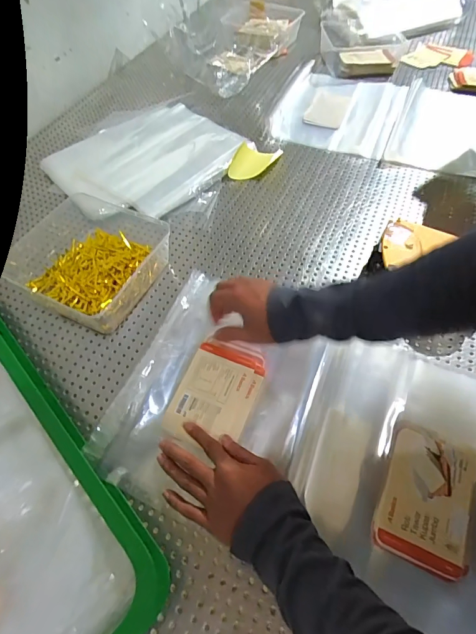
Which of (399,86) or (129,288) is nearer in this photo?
(129,288)

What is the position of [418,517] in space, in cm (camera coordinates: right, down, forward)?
(19.5, 21.7, 39.8)

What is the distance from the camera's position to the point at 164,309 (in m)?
0.564

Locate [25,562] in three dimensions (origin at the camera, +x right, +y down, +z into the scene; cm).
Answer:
(-18.8, 21.7, 32.7)

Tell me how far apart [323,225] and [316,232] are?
0.91 inches

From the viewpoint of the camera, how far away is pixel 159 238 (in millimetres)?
652

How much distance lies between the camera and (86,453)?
1.367 ft

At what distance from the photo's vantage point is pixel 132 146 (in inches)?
31.07

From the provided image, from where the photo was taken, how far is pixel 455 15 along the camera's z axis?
1.155 metres

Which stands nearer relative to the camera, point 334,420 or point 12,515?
point 12,515

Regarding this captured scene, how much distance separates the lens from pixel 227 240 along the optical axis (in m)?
0.649

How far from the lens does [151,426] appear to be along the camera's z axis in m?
0.464

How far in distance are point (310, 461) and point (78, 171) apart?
661 millimetres

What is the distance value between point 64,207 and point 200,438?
50.8 centimetres

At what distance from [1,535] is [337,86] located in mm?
1077

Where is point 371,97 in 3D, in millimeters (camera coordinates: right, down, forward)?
(328, -539, 905)

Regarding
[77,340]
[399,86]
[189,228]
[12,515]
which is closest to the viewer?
[12,515]

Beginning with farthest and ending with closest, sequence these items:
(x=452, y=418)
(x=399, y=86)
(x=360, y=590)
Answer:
1. (x=399, y=86)
2. (x=452, y=418)
3. (x=360, y=590)

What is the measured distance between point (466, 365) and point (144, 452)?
44.4 cm

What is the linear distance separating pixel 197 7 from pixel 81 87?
454 millimetres

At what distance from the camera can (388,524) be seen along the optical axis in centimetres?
39.4

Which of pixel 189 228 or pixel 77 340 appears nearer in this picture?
pixel 77 340

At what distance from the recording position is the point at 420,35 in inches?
42.06
